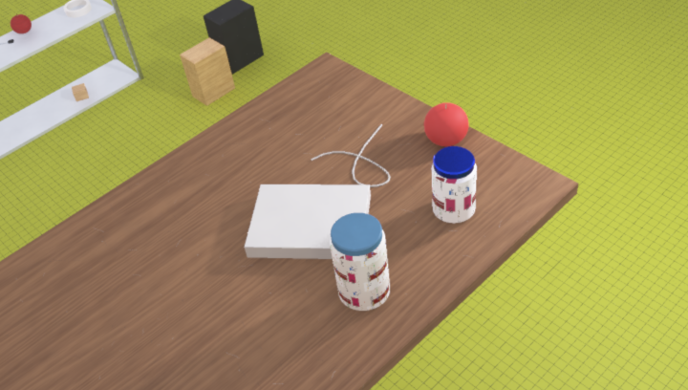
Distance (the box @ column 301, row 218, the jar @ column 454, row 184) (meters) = 0.27
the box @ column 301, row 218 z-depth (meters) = 1.29
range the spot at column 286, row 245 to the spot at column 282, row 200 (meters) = 0.11
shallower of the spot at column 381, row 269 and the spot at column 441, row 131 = spot at column 381, row 269
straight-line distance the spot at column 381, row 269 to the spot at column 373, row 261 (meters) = 0.03
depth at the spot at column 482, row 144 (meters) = 1.41
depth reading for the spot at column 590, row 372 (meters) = 1.97
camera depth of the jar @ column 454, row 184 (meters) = 1.21
